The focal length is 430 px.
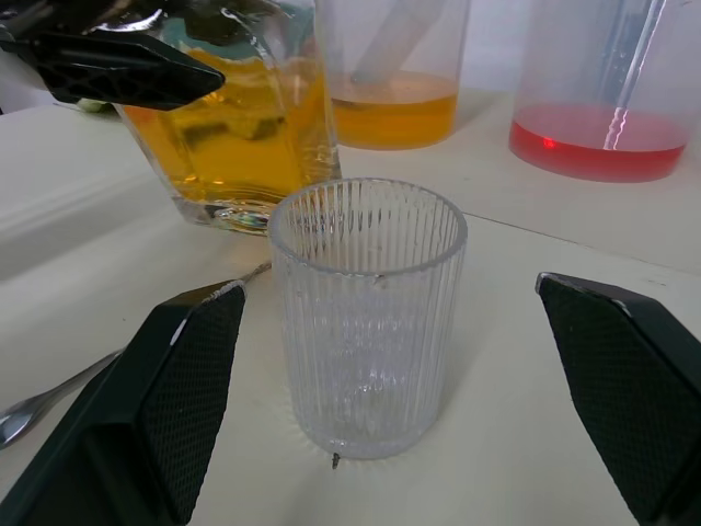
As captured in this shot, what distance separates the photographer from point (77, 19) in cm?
16.6

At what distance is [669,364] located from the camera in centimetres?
6.1

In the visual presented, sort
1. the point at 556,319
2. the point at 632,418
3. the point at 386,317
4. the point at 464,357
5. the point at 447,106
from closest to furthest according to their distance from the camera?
the point at 632,418 → the point at 556,319 → the point at 386,317 → the point at 464,357 → the point at 447,106

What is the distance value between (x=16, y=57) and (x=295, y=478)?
0.193 meters

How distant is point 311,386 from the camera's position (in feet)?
0.534

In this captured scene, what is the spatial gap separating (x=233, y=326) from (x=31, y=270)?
0.258 m

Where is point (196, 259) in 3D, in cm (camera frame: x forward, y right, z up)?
(28.6, -10.4, 0.0)

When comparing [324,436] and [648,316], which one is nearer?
[648,316]

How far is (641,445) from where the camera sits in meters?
0.068

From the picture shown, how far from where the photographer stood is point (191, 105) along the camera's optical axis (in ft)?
0.613

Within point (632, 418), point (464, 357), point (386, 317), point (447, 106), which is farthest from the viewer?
point (447, 106)

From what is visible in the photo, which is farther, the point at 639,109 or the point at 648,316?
the point at 639,109

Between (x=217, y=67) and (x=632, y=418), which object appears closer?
(x=632, y=418)

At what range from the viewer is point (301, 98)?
0.189 metres

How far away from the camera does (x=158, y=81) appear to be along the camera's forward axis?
0.164m

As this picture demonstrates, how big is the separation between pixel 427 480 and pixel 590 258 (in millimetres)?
197

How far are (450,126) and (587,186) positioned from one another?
0.177m

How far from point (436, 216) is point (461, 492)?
0.338 feet

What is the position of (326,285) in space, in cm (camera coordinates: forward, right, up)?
(13.1, -0.8, -0.8)

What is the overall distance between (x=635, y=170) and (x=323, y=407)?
0.372 m

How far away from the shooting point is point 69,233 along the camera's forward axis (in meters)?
0.316

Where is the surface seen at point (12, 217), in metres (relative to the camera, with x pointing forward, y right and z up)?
(0.337, -0.271, 0.034)

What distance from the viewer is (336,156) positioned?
232 mm
